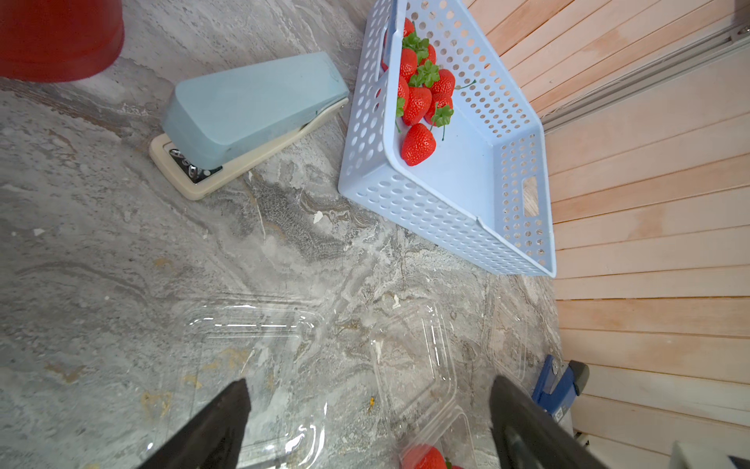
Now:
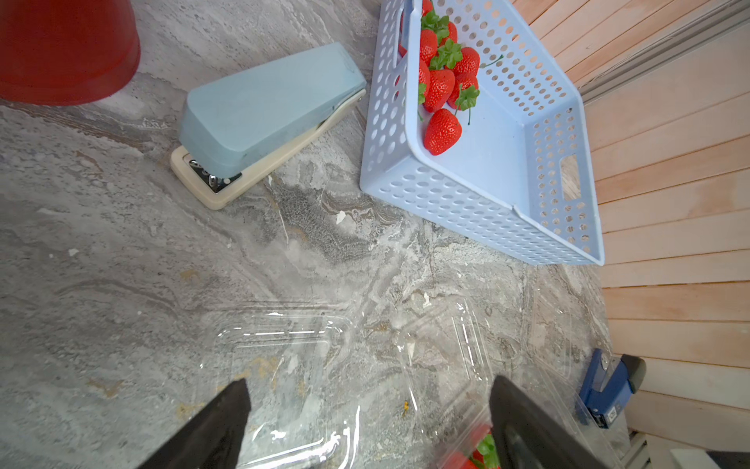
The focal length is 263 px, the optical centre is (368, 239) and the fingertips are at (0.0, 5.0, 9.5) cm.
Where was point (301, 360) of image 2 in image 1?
[272, 353]
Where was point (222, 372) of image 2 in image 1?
[190, 361]
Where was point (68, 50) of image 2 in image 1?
[52, 28]
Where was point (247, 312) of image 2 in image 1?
[220, 303]
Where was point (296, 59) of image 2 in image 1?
[284, 63]
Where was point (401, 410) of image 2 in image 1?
[367, 406]
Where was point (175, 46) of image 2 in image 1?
[161, 36]
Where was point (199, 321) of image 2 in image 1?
[169, 310]
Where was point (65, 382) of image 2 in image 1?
[20, 366]
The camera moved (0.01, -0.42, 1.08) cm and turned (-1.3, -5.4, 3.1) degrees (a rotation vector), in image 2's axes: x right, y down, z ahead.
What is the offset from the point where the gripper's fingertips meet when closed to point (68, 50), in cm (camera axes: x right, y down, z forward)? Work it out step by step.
Match in image 1: (52, 28)
Lens distortion: small
With the camera's turn undone = (52, 28) rotated by (1.3, 5.4, -3.1) degrees = (92, 56)
Disparity in x = 92 - 68 = 24 px
Pixels from centre = 92 - 368 = -276 px
Depth = (focal length * move right - pixels from centre * move ahead) / disparity = (263 * 0.01 - (-276) * 1.08) / 24 = (2.63 - (-298.08)) / 24 = 300.71 / 24 = 12.5 cm
Right of the camera: about -14.3 cm
Down from the camera: about -8.5 cm
From the fingertips = (right, down, depth) - fingertips = (-14.3, -8.5, 12.5) - (0.0, 5.0, 9.5) = (-14.3, -13.5, 3.0) cm
Would the fingertips close on that exact spot? no
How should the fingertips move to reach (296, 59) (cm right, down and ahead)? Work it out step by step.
Match in image 1: (284, 63)
Lens distortion: small
With the camera's turn undone = (284, 63) rotated by (1.3, 5.4, -3.1) degrees = (300, 63)
Disparity in x = 300 - 296 = 4 px, too small to triangulate
Depth by eye: about 16.1 cm
Right of the camera: about -4.4 cm
Down from the camera: about -10.3 cm
From the fingertips = (right, down, depth) - fingertips = (-4.4, -10.3, 16.1) - (0.0, 5.0, 9.5) = (-4.4, -15.3, 6.6) cm
Would the fingertips close on that exact spot? no
